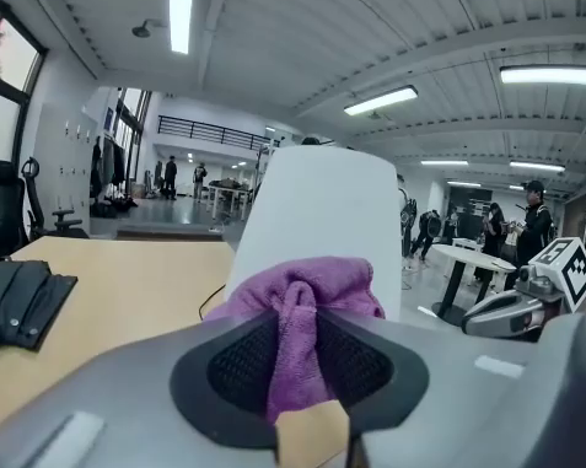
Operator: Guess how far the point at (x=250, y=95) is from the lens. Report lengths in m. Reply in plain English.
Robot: The camera is separated from the point at (x=250, y=95) by 2.979m.
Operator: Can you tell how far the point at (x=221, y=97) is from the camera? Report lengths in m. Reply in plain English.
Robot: The point at (x=221, y=97) lies at roughly 2.778m from the camera.
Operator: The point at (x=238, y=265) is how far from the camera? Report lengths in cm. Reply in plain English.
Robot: Relative to the camera, the point at (x=238, y=265) sits at a depth of 18.9cm.
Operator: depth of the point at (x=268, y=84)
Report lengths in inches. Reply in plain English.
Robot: The range from the camera to the point at (x=268, y=84) is 100.1in.
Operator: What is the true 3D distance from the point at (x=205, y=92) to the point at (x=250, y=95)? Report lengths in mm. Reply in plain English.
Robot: In the real scene, the point at (x=205, y=92) and the point at (x=250, y=95) are separated by 848mm, point to point.
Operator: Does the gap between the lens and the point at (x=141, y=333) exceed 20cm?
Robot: yes
